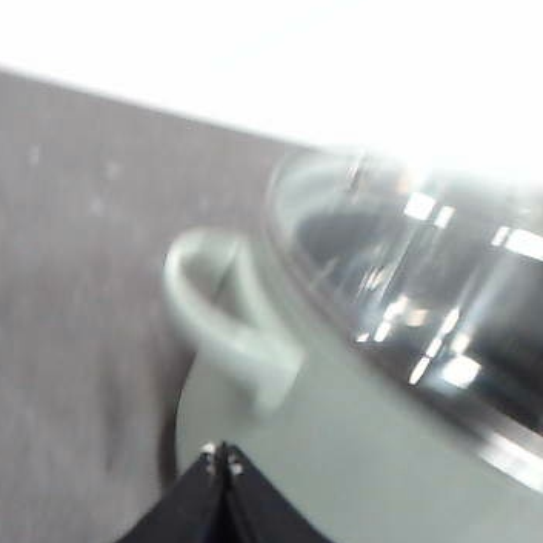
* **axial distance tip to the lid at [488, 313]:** 23 centimeters
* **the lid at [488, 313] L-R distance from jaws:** Right by 14 centimeters
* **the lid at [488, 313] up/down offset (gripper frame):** Down by 5 centimeters
